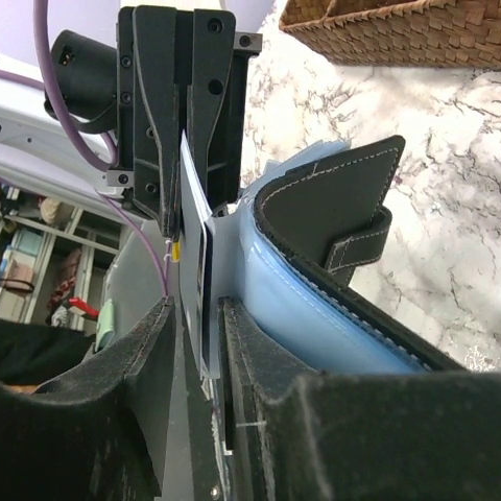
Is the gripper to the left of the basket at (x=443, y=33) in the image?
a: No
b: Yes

b

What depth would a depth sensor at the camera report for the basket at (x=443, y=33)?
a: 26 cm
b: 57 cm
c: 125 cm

a

